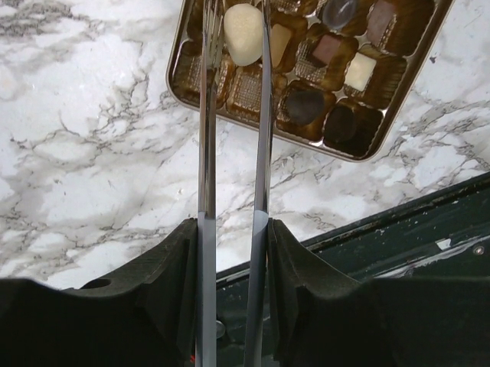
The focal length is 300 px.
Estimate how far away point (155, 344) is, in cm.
6.9
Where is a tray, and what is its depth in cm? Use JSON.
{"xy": [400, 53], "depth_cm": 24.2}
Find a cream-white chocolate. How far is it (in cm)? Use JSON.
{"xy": [361, 68], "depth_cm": 26.0}
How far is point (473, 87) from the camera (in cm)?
29.4
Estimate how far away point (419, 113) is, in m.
0.301
